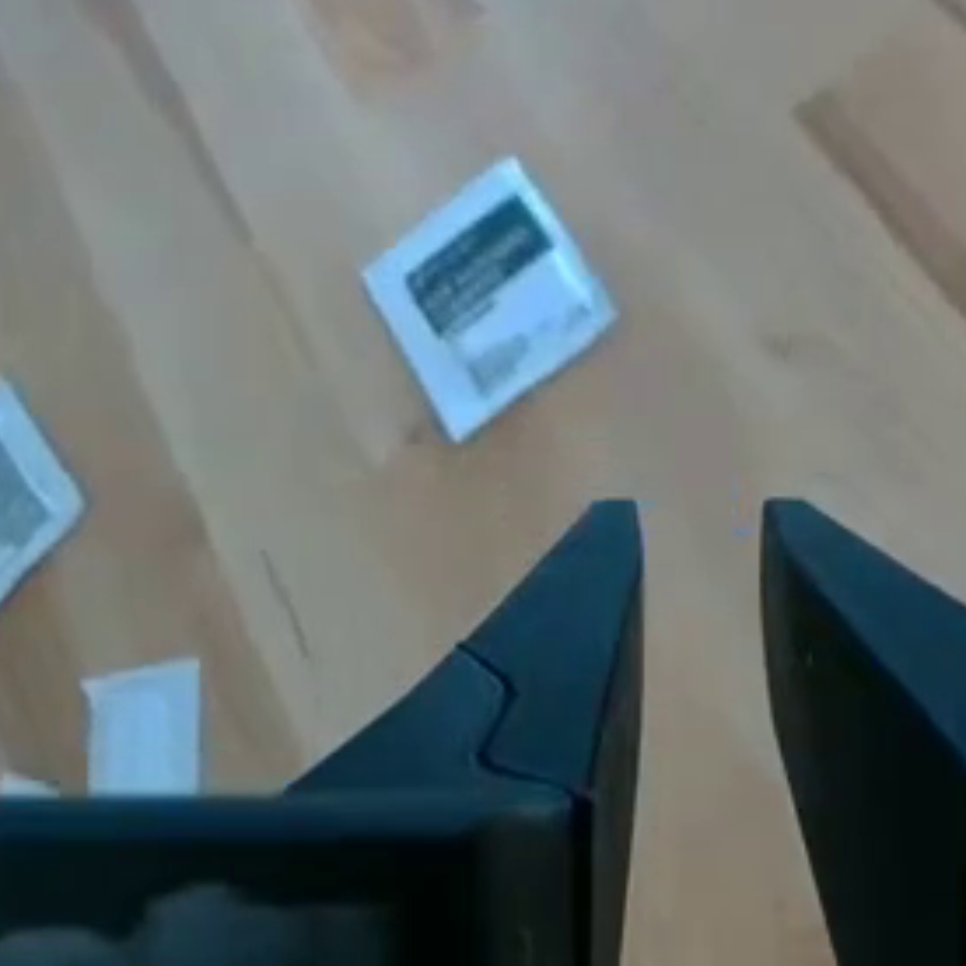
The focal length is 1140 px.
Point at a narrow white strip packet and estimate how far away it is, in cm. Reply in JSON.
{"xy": [484, 288], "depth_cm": 28.0}
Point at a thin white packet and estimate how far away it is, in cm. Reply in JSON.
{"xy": [148, 694], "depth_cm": 27.6}
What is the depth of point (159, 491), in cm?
29.4
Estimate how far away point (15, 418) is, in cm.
31.5
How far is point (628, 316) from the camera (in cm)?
26.7
